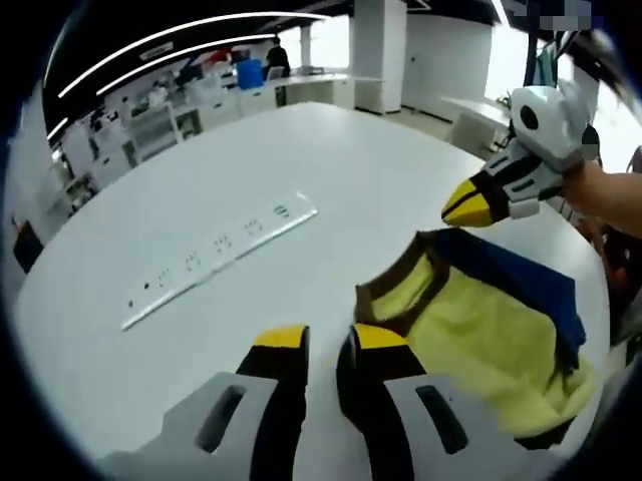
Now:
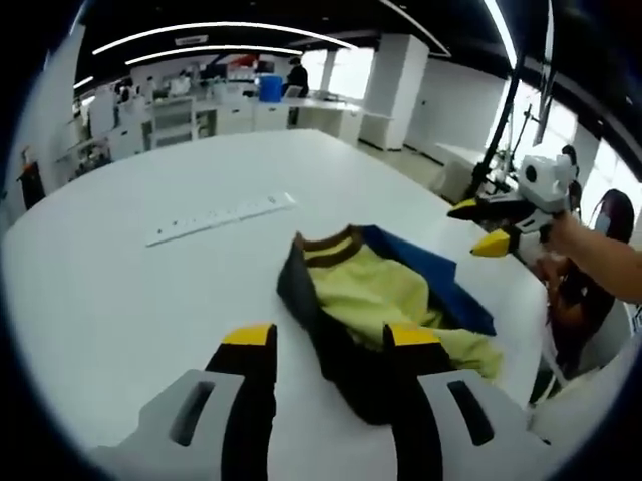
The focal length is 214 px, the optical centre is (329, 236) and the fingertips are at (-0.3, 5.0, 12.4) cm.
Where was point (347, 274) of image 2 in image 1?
[439, 327]
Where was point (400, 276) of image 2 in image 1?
[519, 317]
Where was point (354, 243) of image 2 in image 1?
[434, 266]
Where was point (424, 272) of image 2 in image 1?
[547, 305]
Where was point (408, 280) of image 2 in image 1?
[531, 323]
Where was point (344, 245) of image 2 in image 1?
[421, 273]
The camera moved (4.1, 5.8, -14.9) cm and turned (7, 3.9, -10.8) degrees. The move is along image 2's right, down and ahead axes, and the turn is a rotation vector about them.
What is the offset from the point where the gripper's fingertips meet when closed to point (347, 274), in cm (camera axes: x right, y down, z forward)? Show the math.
In image 1: (439, 327)
Lens distortion: too large to triangulate
Estimated depth ≈ 29.2 cm
Right of the camera = (x - centre x) × depth / focal length = (347 - 329) × 29.2 / 214 = 2.5 cm
Down from the camera = (y - centre y) × depth / focal length = (274 - 236) × 29.2 / 214 = 5.2 cm
From the fingertips = (right, down, depth) - fingertips = (2.5, 5.2, 29.2) - (-0.3, 5.0, 12.4) = (2.8, 0.2, 16.8) cm
Between the fingers? no
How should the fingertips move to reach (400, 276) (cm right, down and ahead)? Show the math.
In image 1: (519, 317)
Lens distortion: too large to triangulate
Estimated depth ≈ 25.1 cm
Right of the camera ≈ 8.8 cm
Down from the camera ≈ 4.9 cm
From the fingertips = (right, down, depth) - fingertips = (8.8, 4.9, 25.1) - (-0.3, 5.0, 12.4) = (9.1, -0.1, 12.7) cm
Between the fingers? no
